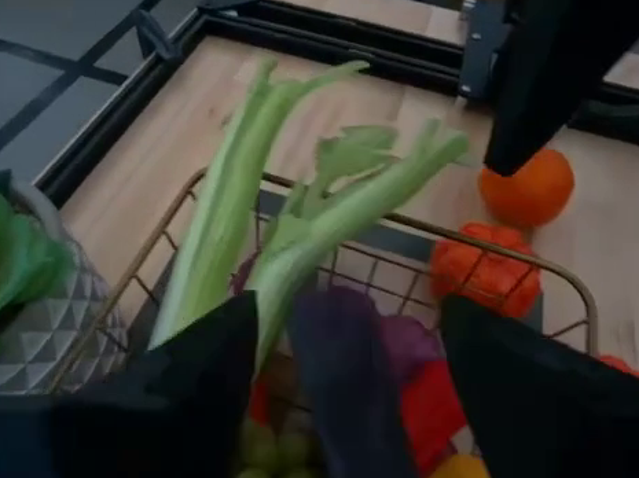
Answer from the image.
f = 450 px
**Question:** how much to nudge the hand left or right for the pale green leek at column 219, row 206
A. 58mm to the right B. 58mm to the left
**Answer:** B.

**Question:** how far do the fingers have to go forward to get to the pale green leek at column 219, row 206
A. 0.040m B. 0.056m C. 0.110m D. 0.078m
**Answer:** C.

